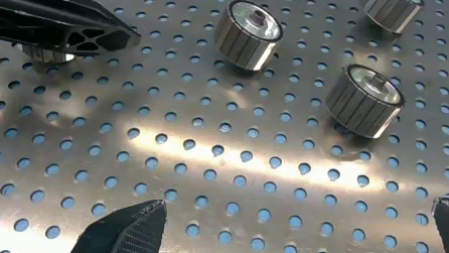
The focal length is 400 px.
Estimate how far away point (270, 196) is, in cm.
19.5
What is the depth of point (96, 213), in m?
0.182
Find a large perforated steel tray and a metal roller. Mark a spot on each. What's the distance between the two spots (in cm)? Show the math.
Large perforated steel tray: pixel (301, 225), depth ≈ 18.8 cm
Metal roller: pixel (363, 101), depth ≈ 19.5 cm
Gap in the image plane ≈ 6.8 cm
Depth gap = 19.5 - 18.8 = 0.7 cm
Distance = sqrt(gap in the image plane^2 + depth gap^2) = sqrt(6.8^2 + 0.7^2) = 6.8 cm
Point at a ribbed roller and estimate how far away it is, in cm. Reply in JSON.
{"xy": [391, 1], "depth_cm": 25.3}
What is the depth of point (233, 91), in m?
0.230
